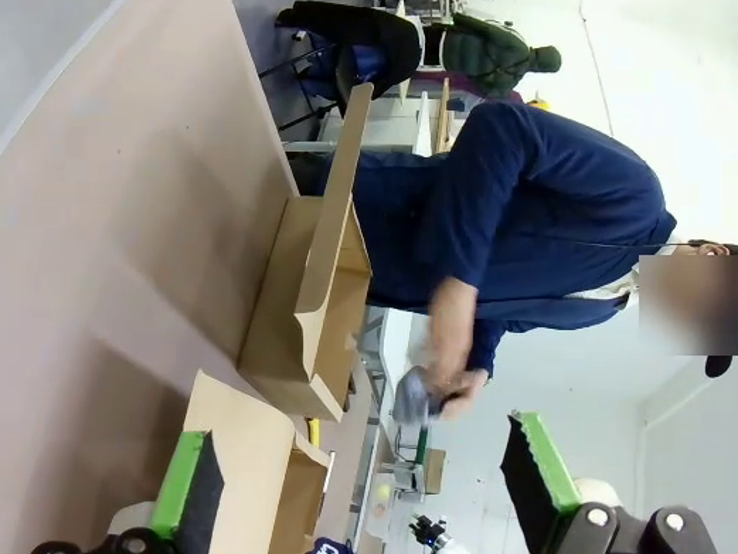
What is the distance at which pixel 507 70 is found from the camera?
8.954 feet

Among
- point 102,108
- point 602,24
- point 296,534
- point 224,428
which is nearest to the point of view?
point 102,108

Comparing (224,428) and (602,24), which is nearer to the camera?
(224,428)

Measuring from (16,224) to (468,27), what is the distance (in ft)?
9.761

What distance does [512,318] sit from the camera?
0.939 metres

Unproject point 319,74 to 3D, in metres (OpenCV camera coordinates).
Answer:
(-0.231, -0.989, 2.369)

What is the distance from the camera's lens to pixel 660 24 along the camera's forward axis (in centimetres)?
305.0

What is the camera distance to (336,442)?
98.6 cm

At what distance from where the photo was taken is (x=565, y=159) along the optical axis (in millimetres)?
750

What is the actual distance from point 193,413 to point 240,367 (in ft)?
0.756

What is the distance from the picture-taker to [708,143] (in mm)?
2909

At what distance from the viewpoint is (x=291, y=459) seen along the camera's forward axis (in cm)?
61.3

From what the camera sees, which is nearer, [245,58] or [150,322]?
[150,322]

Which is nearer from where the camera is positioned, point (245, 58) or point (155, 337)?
point (155, 337)

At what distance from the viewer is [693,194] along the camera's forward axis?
295.8cm

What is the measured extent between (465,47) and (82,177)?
2.845m

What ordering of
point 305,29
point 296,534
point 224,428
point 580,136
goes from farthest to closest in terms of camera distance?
point 305,29 → point 580,136 → point 296,534 → point 224,428

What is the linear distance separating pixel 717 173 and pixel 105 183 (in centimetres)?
367.8

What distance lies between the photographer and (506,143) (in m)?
0.732

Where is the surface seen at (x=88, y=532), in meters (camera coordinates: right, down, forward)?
(-0.203, 0.185, 0.302)

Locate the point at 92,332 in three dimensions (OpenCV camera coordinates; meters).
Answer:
(-0.188, 0.036, 0.315)

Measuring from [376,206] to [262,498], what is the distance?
0.567 meters

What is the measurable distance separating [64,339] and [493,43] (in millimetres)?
2920
